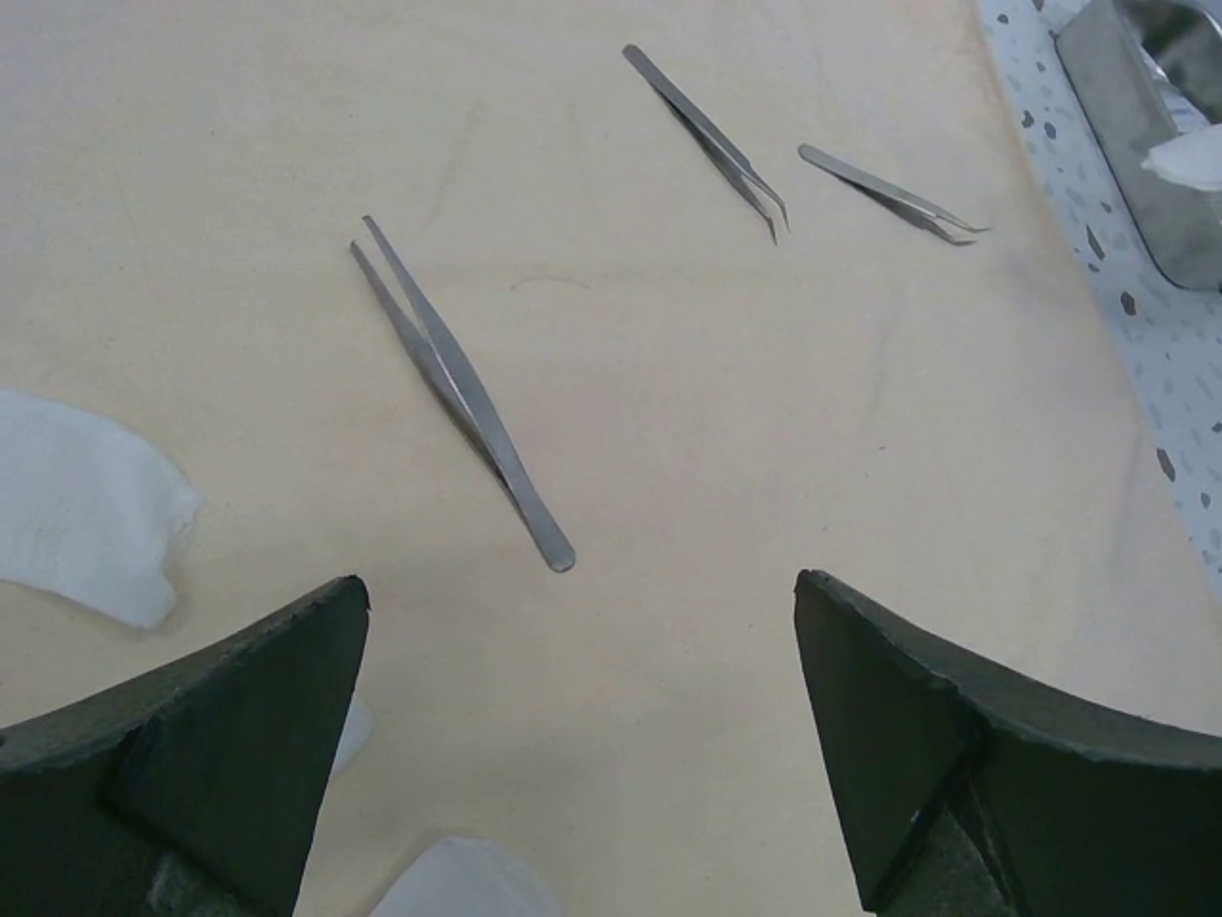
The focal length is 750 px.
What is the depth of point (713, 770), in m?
0.248
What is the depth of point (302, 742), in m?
0.115
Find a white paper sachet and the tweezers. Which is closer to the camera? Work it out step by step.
White paper sachet: at (96, 507), depth ≈ 19.8 cm
Tweezers: at (434, 352), depth ≈ 25.7 cm
Comparison: 19.8 < 25.7
Closer to the camera: white paper sachet
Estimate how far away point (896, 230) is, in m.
0.389
